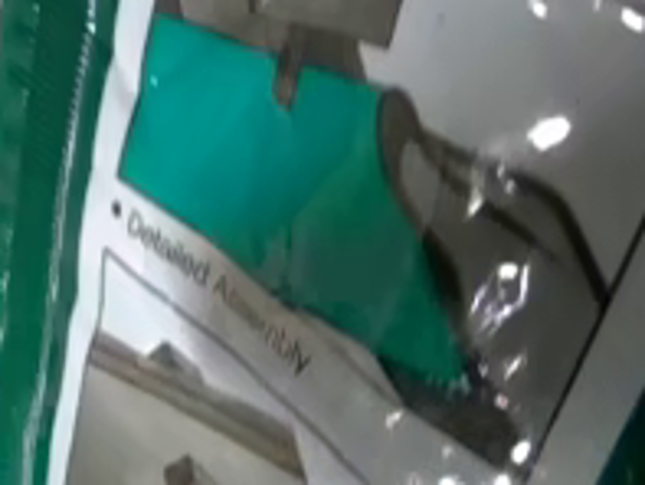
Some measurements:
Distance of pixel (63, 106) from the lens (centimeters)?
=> 12.3
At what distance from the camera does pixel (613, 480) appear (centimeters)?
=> 9.3
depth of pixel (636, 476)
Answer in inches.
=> 3.6
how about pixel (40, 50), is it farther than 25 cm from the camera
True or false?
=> false
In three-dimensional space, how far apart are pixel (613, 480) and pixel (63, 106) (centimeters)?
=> 7.2
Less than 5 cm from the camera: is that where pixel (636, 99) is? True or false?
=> false
